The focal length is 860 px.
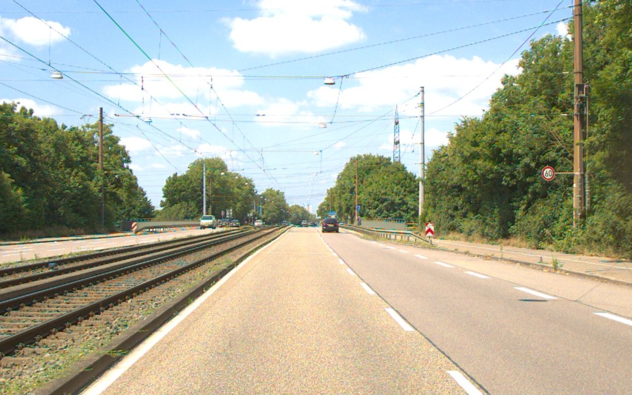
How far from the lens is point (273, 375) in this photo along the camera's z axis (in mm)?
8402

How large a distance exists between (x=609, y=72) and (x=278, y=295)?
2660cm

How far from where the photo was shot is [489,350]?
1022 centimetres

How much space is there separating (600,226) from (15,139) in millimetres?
50092

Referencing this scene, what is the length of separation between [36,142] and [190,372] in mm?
66931

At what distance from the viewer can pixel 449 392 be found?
25.6ft

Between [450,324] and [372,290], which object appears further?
[372,290]

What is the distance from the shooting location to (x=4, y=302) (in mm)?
15430

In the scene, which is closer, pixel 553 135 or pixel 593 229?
pixel 593 229

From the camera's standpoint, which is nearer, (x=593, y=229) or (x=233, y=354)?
(x=233, y=354)

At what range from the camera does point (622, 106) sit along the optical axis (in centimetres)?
3061

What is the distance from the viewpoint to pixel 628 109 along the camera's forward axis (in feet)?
102

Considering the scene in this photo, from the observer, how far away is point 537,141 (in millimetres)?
41811

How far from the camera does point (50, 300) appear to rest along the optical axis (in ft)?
52.0

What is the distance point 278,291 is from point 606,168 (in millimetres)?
20948

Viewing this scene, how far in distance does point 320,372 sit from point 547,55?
3902 centimetres

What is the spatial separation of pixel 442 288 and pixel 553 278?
5678 mm

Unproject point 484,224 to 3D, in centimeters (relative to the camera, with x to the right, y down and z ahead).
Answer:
(1005, 155, 5147)

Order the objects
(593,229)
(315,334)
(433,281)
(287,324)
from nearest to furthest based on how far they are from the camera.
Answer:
(315,334) < (287,324) < (433,281) < (593,229)

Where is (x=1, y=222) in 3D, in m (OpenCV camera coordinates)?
(-22.92, 1.78, 62.80)

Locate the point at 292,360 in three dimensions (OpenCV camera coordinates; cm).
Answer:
(-26, 169, 936)

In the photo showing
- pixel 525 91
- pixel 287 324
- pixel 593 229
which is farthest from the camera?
pixel 525 91

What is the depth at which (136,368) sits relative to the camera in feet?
28.7
